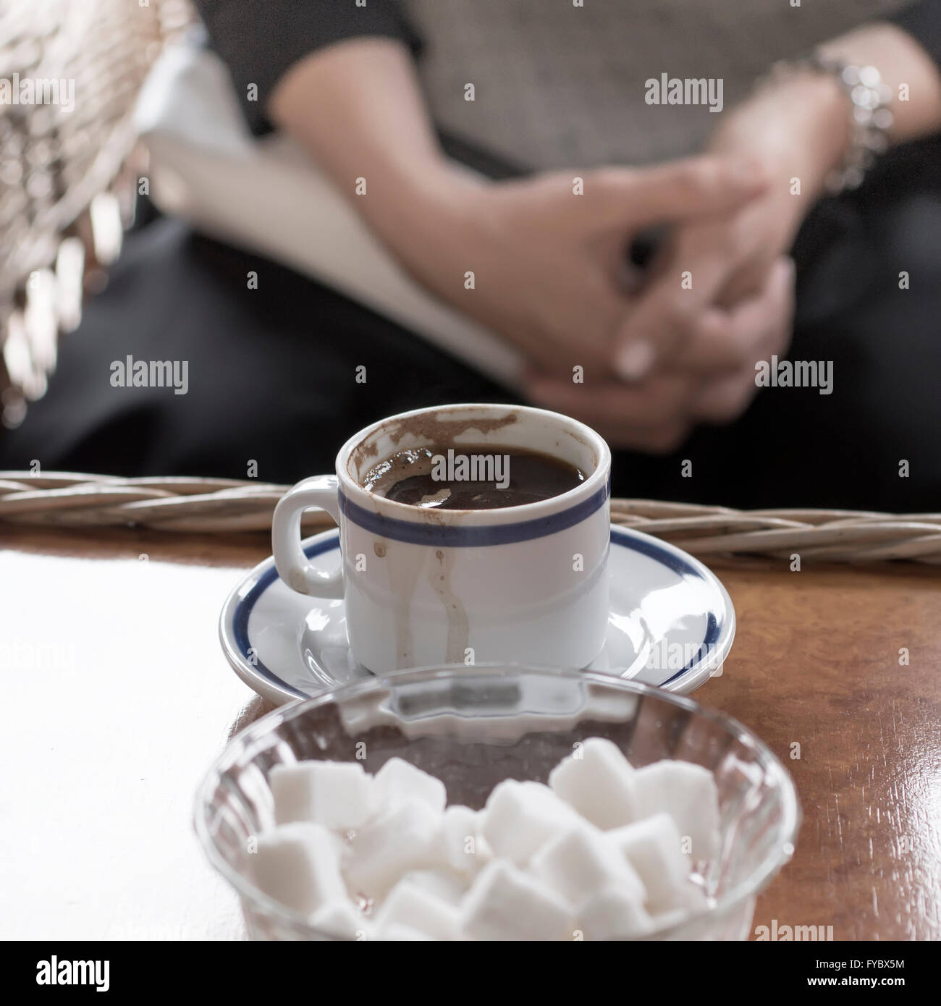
Q: Okay, the silver bracelet versus the white coffee cup: which one's closer to the camera?
A: white coffee cup
Q: Give me a length estimate for the white sugar cube near (585, 866). Use centimetres. Leave out the unit.
A: 2
Q: Width across the white coffee cup, please. Use centimetres. Leave out the unit.
A: 6
Q: Need to know how long the fluted glass bowl rim is before moving on. Use centimetres. Leave out the unit.
A: 11
Q: Distance from the fluted glass bowl rim near (505, 668) to the white coffee cup near (462, 549)? Use centimetres. Leave out the unit.
A: 4
Q: wondering how long the white saucer is
Use centimetres. Leave out the unit.
A: 13
Q: Which is the far one, the white saucer or the white sugar cube near (585, 866)?
A: white saucer
